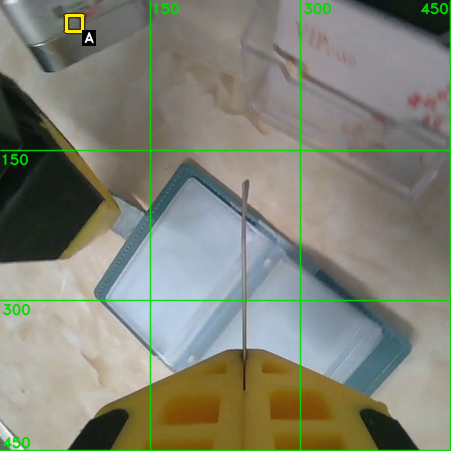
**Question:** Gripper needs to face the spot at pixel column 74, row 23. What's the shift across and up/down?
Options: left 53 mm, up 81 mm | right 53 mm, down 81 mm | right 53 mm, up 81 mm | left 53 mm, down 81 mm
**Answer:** left 53 mm, up 81 mm

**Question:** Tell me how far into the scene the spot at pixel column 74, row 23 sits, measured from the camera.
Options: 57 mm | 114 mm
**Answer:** 114 mm

